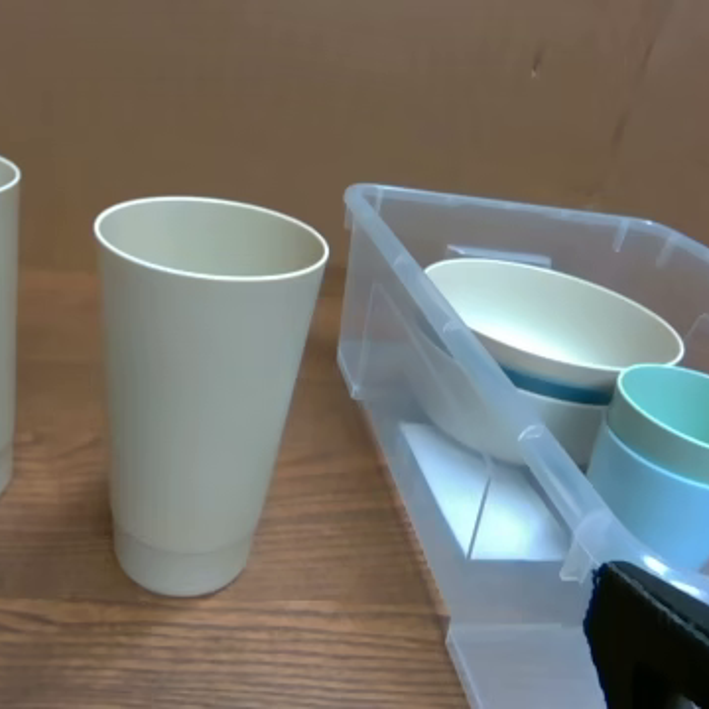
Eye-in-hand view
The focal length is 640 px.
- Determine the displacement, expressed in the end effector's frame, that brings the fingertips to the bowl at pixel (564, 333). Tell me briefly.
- Go 0.215 m right, 0.125 m down and 0.372 m forward.
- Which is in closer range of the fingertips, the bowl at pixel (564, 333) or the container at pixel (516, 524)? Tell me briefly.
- Go with the container.
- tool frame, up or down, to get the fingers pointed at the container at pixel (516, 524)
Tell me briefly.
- Move down.
